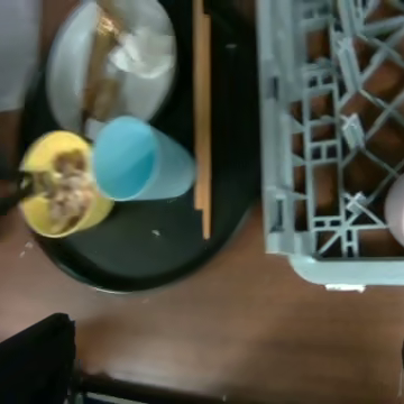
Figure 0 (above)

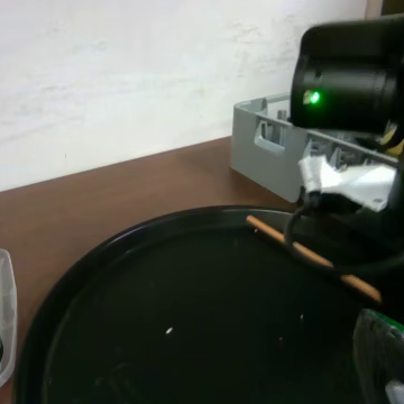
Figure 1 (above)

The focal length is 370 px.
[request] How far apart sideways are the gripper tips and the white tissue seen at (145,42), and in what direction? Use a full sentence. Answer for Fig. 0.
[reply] Measured sideways from the fingers, the position of the white tissue seen at (145,42) is 10.0 cm left.
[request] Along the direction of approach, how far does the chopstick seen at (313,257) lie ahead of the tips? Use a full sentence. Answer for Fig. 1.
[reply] The gripper's remaining advance to be level with the chopstick seen at (313,257) is 23.7 cm.
